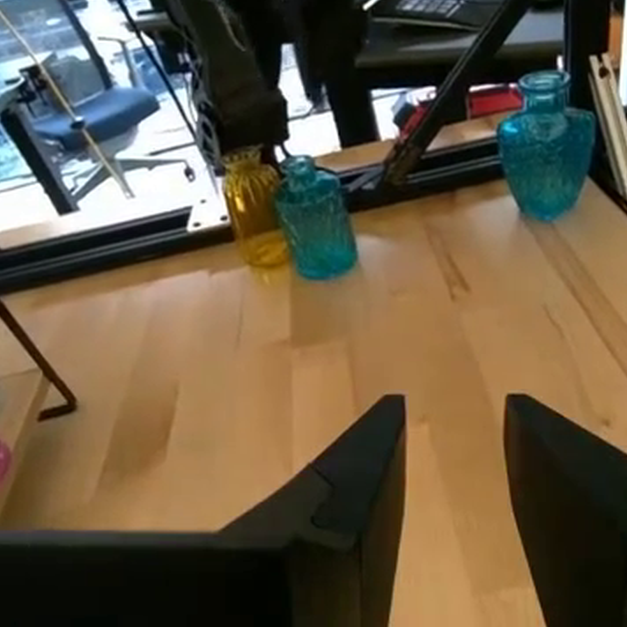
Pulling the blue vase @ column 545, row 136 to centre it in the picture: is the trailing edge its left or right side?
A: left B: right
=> B
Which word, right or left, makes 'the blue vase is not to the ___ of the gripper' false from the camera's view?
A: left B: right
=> B
